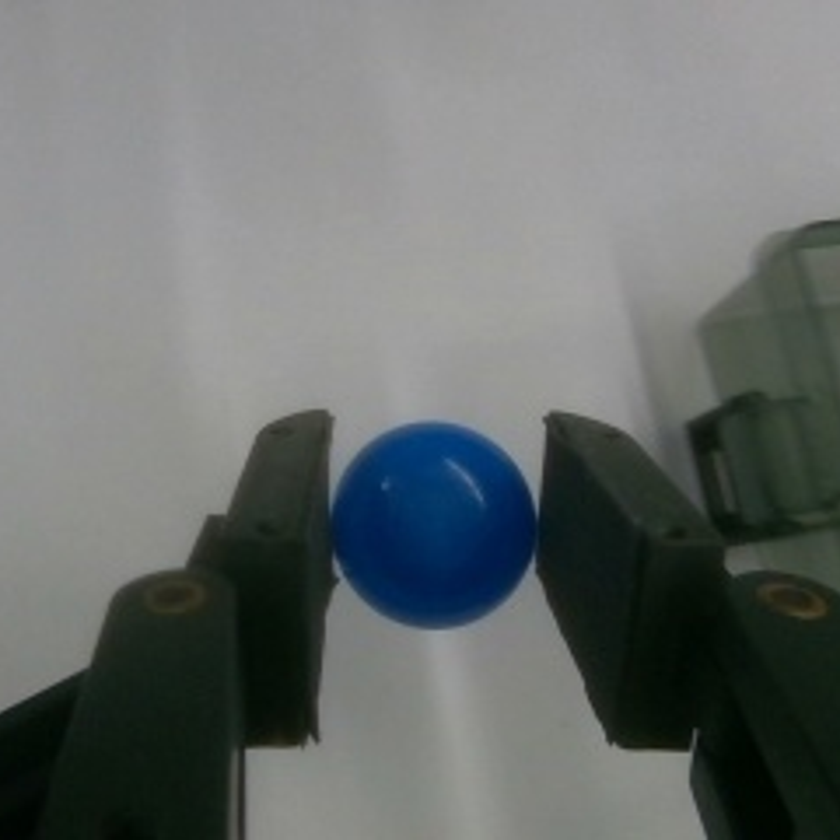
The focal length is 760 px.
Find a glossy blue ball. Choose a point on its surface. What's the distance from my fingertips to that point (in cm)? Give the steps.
Where the fingertips would meet: pixel (426, 464), depth ≈ 11.2 cm
Glossy blue ball: pixel (432, 512), depth ≈ 8.6 cm
Ahead = object depth − fingertip depth = 8.6 − 11.2 = -2.6 cm
Right of the fingertips ≈ -0.1 cm
Down from the fingertips ≈ 0.4 cm
Total distance = √(ahead² + right² + down²) = √((-2.6)² + (-0.1)² + 0.4²) = 2.6 cm
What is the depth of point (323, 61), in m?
0.18
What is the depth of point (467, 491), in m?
0.09
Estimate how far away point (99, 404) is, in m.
0.16
